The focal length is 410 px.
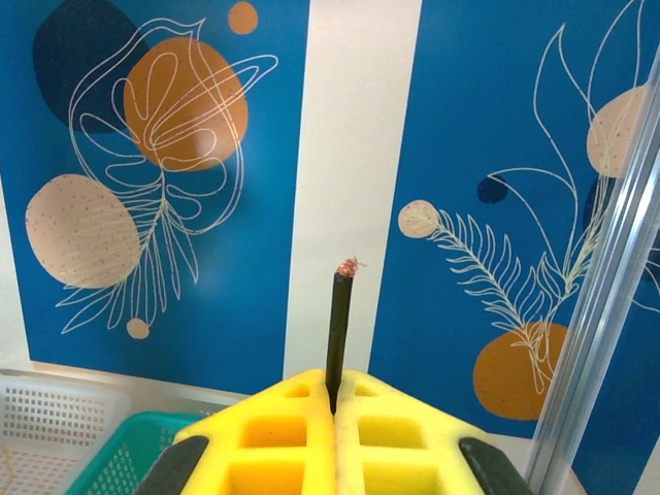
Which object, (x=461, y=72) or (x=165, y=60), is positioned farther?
(x=165, y=60)

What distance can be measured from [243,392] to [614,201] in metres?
0.568

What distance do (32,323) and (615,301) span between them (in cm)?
82.3

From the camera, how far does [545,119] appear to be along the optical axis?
1.506 ft

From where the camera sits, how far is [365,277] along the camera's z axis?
543 millimetres

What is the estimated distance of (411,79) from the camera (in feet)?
1.520

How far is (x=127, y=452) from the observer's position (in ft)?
1.845

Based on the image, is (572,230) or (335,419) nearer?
(335,419)

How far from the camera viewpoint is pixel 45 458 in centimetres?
61.6

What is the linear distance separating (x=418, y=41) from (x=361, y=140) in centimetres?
12.4

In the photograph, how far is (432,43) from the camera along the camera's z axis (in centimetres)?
45.0

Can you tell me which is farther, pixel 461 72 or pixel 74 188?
pixel 74 188

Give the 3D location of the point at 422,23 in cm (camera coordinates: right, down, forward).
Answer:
(10.4, -24.8, 44.5)

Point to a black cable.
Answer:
[338,315]

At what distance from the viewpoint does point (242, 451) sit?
0.061m

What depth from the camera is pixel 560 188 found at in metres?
0.480

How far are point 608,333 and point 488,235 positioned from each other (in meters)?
0.188

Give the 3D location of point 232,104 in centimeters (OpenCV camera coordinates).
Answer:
(-11.7, -17.5, 49.5)
